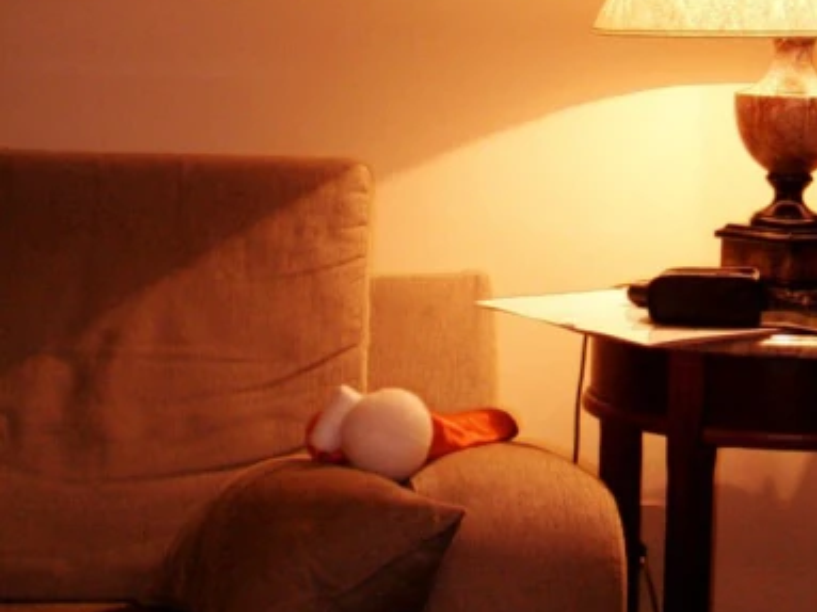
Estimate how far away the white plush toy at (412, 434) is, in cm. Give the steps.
Opposite edges: (324, 404), (511, 441)
Actual size ≈ 18.7 cm
Apparent size = √((511 − 324)² + (441 − 404)²) = 191 px
Focal length ≈ 2060 px
Distance = focal length × actual size / apparent size = 2060 × 18.7 / 191 = 201.7 cm
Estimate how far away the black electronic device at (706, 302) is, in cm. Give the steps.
Opposite edges: (628, 297), (767, 297)
Actual size ≈ 14.3 cm
Apparent size = 767 − 628 = 139 px
Distance = focal length × actual size / apparent size = 2060 × 14.3 / 139 = 211.9 cm
